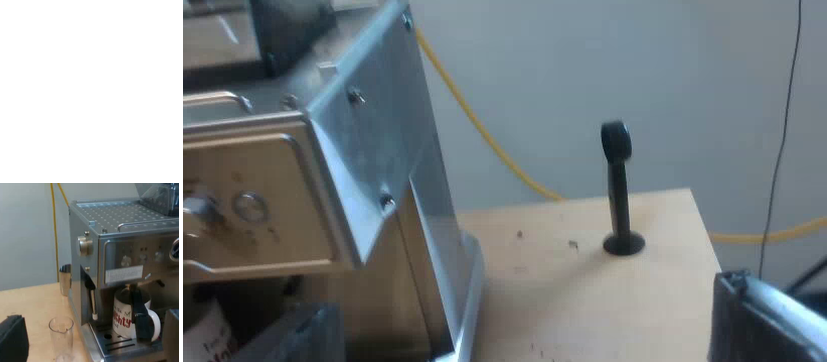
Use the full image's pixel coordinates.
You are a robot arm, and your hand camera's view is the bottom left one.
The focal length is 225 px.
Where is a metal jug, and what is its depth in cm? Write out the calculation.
Pixel: (65, 278)
Endpoints: (64, 264), (65, 296)
Size in pixels = √((65 - 64)² + (296 - 264)²) = 32 px
True size ≈ 10.7 cm
Depth = focal length × true size / size in pixels = 225 × 10.7 / 32 = 75.2 cm
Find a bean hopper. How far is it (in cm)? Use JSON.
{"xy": [171, 196], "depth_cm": 43.6}
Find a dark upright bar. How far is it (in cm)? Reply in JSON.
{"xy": [140, 313], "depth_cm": 37.3}
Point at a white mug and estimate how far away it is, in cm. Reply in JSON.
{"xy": [125, 315], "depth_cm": 48.8}
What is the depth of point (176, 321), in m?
0.103
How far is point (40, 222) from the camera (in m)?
1.128
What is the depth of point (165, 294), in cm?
59.1
